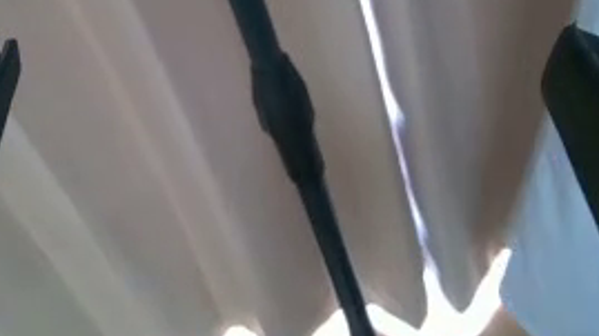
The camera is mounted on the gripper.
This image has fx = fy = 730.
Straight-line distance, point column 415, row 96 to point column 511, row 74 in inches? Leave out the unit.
4.9
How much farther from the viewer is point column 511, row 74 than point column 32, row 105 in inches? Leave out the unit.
5.0
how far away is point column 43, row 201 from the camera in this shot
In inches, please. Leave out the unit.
32.9
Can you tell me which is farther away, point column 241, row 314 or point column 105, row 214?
point column 241, row 314
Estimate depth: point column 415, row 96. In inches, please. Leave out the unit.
32.1
